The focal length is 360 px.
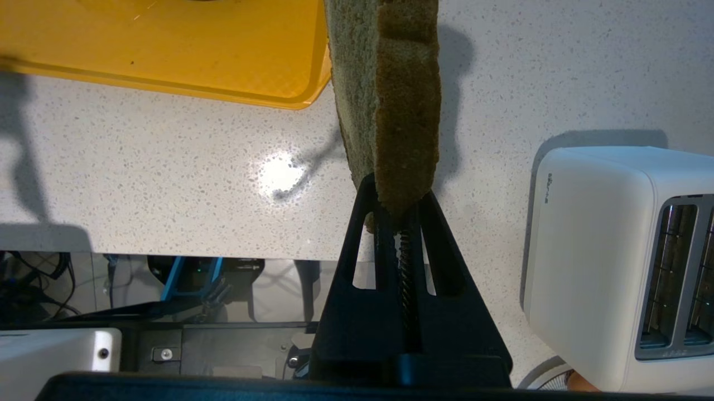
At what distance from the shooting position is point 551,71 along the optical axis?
407 millimetres

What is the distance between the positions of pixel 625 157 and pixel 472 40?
0.192 meters

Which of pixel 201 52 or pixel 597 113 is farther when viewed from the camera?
pixel 597 113

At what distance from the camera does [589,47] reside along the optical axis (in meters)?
0.406

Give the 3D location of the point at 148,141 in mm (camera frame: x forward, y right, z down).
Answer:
(382, -224, -64)

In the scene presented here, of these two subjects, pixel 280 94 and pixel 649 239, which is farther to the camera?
pixel 280 94

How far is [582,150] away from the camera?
36.9 centimetres

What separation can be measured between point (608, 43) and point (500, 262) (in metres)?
0.280

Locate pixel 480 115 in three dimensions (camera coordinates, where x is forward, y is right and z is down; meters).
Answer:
(0.410, 0.138, -0.098)

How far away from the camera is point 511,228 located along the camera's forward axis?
1.462 ft

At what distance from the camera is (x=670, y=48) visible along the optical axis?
41.6 cm

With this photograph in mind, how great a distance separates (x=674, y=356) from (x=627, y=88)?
293 mm

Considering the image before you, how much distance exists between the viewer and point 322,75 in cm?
36.7

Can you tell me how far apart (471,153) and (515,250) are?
13.8cm

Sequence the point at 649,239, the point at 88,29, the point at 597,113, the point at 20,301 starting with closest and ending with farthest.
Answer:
the point at 649,239 < the point at 88,29 < the point at 597,113 < the point at 20,301

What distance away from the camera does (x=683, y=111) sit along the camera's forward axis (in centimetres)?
43.4

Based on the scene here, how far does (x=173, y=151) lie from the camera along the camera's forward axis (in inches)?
15.22

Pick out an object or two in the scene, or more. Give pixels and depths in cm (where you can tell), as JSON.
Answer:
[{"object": "pale green bread", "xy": [390, 101]}, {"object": "white toaster", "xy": [608, 261], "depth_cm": 31.2}]
